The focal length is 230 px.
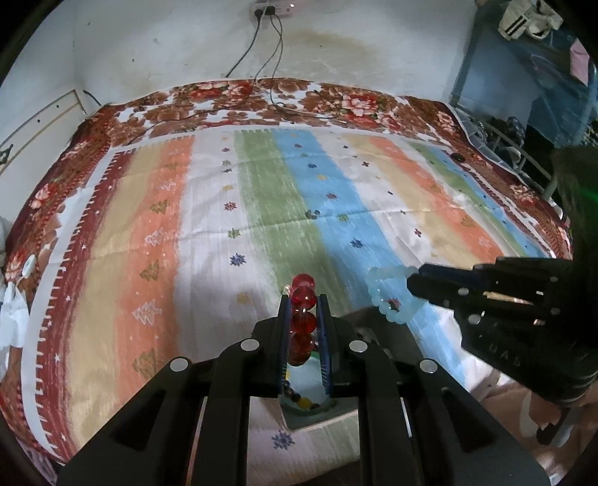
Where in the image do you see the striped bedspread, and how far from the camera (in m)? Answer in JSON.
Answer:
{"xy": [262, 194], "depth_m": 0.414}

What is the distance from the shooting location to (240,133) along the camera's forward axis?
1.910 feet

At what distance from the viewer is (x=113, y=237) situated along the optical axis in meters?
0.30

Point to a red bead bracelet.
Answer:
[302, 318]

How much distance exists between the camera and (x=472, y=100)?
0.99 m

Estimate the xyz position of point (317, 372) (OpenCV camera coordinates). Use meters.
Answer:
(0.016, 0.138, 0.226)

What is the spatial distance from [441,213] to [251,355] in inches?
21.22

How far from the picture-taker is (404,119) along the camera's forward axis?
0.91 metres

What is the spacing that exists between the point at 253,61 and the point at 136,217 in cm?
89.3

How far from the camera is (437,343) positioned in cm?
25.4

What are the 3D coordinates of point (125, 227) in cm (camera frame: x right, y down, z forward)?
(-31.5, -3.5, 31.6)

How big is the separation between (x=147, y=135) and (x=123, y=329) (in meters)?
0.64

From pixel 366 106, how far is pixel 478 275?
0.99m

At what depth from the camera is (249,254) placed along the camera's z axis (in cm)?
32.3

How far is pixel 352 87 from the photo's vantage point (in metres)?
0.92

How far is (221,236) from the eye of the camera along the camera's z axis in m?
0.34

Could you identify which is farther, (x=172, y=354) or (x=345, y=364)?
(x=172, y=354)

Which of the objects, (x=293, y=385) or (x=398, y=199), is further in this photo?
(x=398, y=199)
